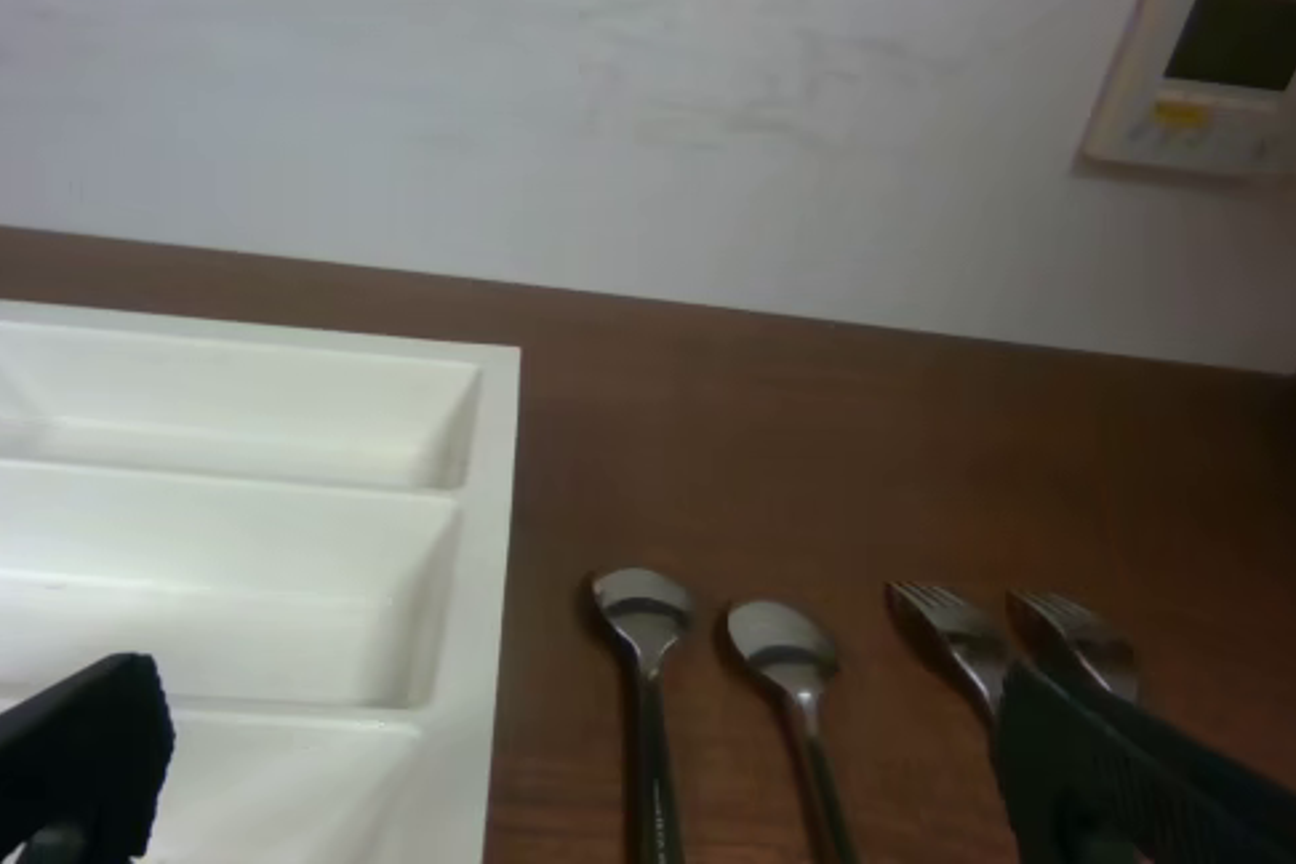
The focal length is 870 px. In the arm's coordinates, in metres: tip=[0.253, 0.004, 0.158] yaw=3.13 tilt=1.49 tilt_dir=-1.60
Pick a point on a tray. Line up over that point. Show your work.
Tray: at (49, 486)
Where the gripper would land: below the picture
Error right in the picture ~ -0.176 m
Error up in the picture ~ 0.189 m
Picture right, in the arm's axes = (cos(yaw), sin(yaw)) = (cos(3.13), sin(3.13)) = (-1.000, 0.012)
Picture up, in the arm's axes = (-sin(yaw), cos(yaw)) = (-0.012, -1.000)
Move = error right * picture right + error up * picture up = -0.176 * (-1.000, 0.012) + 0.189 * (-0.012, -1.000) = (0.174, -0.191) m
Goal = tip + move = (0.253, 0.004) + (0.174, -0.191) = (0.427, -0.187) m
Length of the move = sqrt(0.174**2 + (-0.191)**2) = 0.258 m
Lined up before the move (within 0.02 m)? 0.258 >= 0.02, so no
